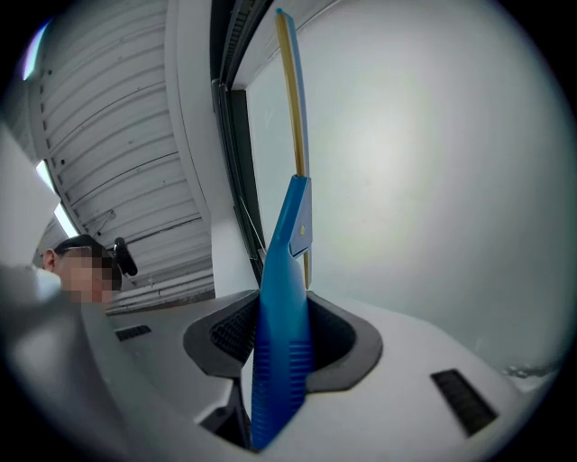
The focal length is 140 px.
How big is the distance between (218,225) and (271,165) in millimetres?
968

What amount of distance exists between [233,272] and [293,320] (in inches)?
31.13

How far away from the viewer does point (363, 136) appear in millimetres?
118

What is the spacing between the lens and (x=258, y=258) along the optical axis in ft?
2.48

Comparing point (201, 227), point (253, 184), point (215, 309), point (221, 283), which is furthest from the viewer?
point (201, 227)

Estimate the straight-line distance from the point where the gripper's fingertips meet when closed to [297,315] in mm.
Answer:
32

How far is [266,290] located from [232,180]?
497 millimetres

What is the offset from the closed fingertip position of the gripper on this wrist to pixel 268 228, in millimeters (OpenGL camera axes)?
(-86, 52, -534)

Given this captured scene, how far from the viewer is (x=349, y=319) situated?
60mm

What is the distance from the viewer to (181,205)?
51.88 inches

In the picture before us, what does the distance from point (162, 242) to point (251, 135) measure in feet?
6.14

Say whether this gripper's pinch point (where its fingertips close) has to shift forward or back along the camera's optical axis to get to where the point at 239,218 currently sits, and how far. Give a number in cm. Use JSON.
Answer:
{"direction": "forward", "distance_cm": 49.0}

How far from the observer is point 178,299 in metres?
1.57

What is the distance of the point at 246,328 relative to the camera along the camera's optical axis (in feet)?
0.24

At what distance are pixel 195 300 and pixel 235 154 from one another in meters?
2.10

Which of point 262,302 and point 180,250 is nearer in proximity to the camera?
point 262,302

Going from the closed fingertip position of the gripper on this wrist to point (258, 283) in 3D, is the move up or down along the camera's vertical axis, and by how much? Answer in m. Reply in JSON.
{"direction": "down", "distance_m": 0.244}

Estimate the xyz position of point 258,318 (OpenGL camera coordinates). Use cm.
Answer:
(-2.0, -6.1, -8.1)

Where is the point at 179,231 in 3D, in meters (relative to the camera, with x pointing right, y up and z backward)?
(-1.366, -0.037, -1.459)

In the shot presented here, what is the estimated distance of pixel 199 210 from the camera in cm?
130.3

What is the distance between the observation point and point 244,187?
1.808 feet

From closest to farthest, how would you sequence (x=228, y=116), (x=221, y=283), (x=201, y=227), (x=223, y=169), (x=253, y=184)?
(x=228, y=116) → (x=253, y=184) → (x=221, y=283) → (x=223, y=169) → (x=201, y=227)

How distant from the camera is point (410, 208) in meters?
0.10

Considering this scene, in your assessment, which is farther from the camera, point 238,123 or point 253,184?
point 253,184

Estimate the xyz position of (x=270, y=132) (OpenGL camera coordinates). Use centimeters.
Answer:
(-4.6, 25.0, -30.8)

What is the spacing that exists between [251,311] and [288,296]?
0.089 feet
